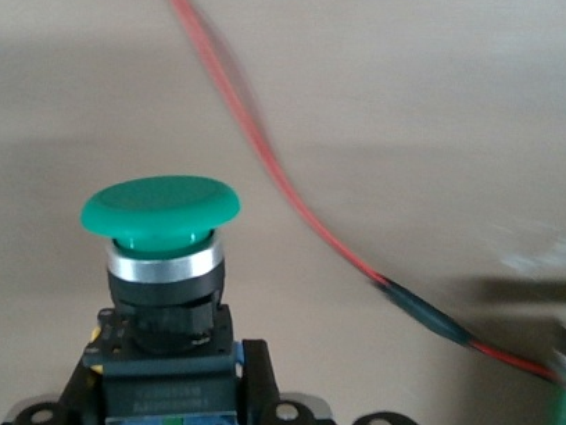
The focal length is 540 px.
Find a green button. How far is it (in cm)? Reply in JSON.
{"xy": [157, 215], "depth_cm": 12.8}
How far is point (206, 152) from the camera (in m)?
0.254
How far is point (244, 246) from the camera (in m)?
0.267
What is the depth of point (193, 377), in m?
0.129
